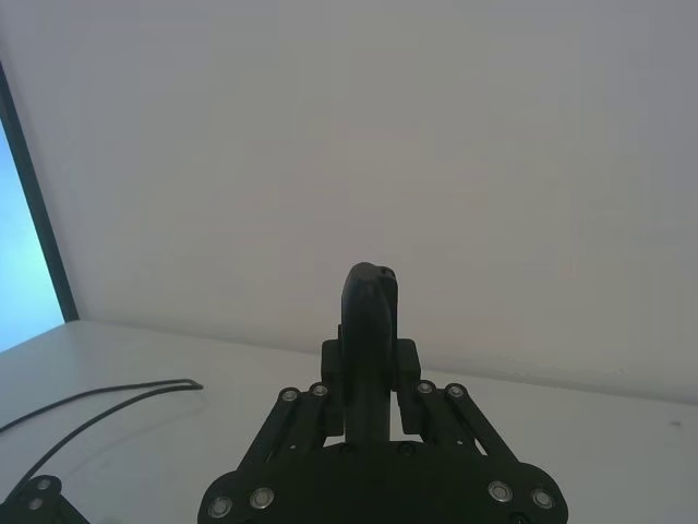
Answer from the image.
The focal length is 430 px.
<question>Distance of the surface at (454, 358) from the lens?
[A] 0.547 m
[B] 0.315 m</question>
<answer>A</answer>
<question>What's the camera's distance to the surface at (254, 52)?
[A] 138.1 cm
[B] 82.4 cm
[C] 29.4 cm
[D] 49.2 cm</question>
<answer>D</answer>
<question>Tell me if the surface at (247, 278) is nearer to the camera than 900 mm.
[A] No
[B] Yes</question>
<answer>B</answer>
